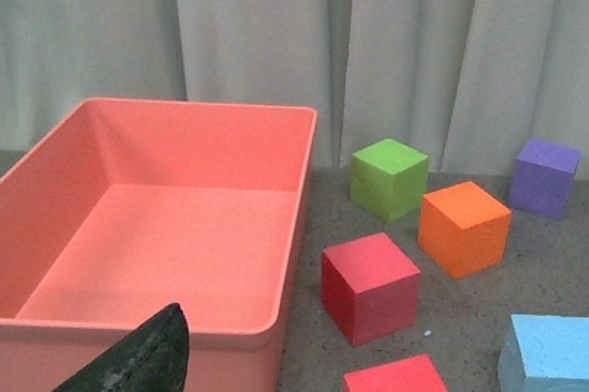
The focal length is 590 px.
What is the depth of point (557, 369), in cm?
39.0
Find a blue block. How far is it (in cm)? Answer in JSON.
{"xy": [556, 379], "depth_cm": 38.5}
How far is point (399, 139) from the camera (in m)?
0.71
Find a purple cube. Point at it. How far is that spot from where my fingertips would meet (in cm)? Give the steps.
Where the fingertips would meet: pixel (433, 326), depth ≈ 10.2 cm
Purple cube: pixel (545, 167), depth ≈ 63.6 cm
Forward = object depth − fingertip depth = 63.6 − 10.2 = 53.4 cm
Right of the fingertips ≈ 17.6 cm
Down from the fingertips ≈ -7.6 cm
Straight-line distance = √(forward² + right² + down²) = √(53.4² + 17.6² + (-7.6)²) = 56.7 cm
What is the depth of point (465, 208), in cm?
55.9
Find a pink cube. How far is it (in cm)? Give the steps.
Pixel: (369, 285)
Edge pixels: (354, 239), (388, 333)
Apparent size = √((388 − 354)² + (333 − 239)²) = 100 px
True size ≈ 8.3 cm
Distance from the camera = focal length × true size ÷ apparent size = 590 × 8.3 ÷ 100 = 49.0 cm
